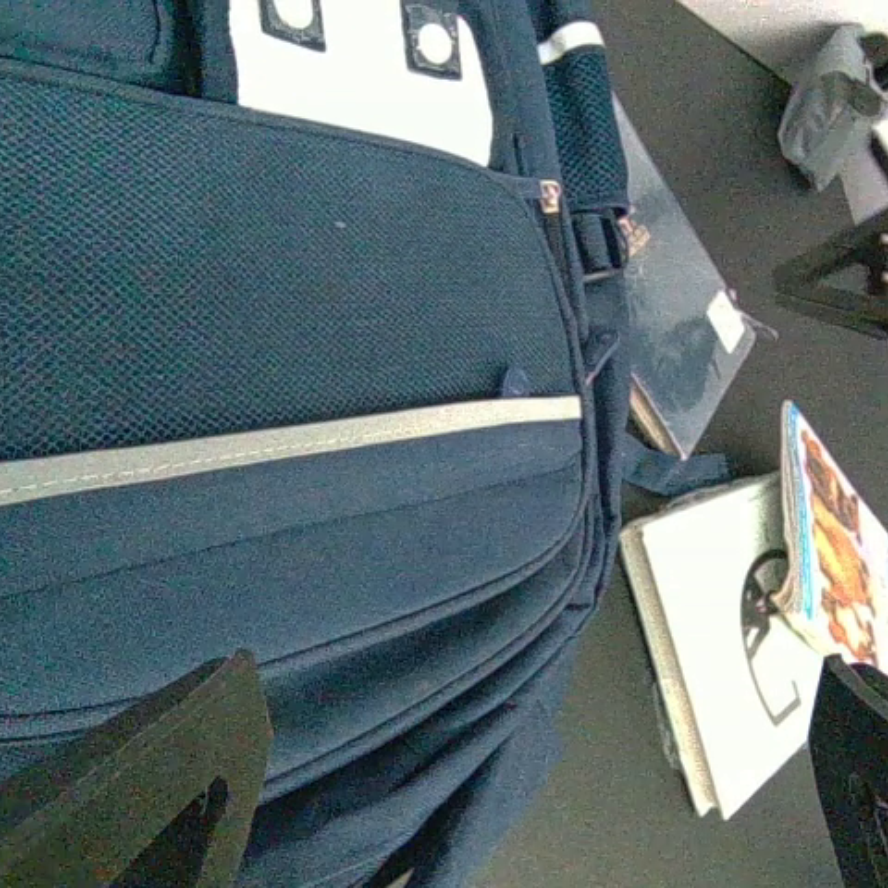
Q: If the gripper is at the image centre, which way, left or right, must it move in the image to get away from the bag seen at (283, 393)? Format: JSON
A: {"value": "right"}
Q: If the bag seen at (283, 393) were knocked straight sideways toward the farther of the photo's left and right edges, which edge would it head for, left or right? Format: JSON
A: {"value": "right"}
